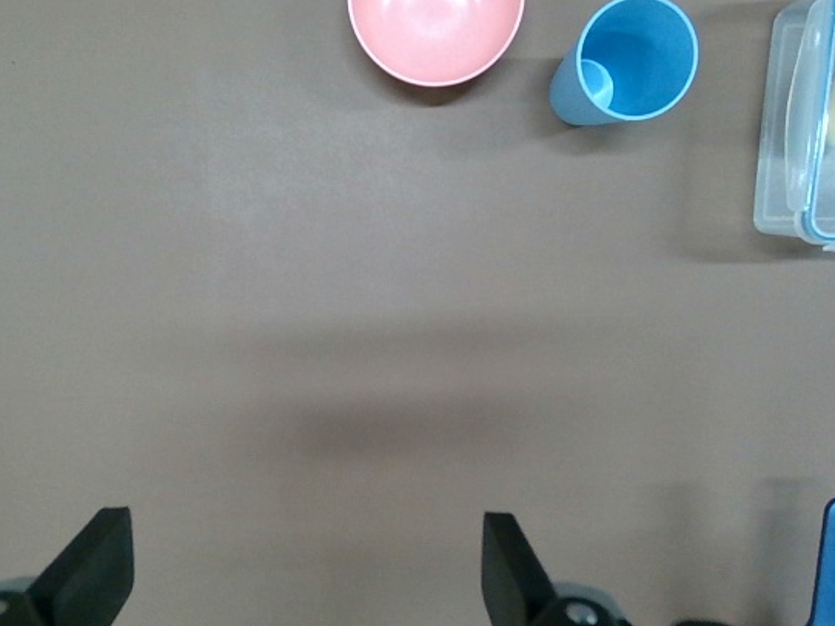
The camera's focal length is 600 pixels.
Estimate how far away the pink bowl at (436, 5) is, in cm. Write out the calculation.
Physical size ~ 13.4 cm
Edges: (348, 11), (523, 11)
Size in the image = 523 - 348 = 175 px
Depth = focal length * physical size / size in the image = 600 * 13.4 / 175 = 45.9 cm
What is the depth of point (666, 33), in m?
0.420
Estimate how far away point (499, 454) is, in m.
0.554
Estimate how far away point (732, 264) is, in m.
0.527
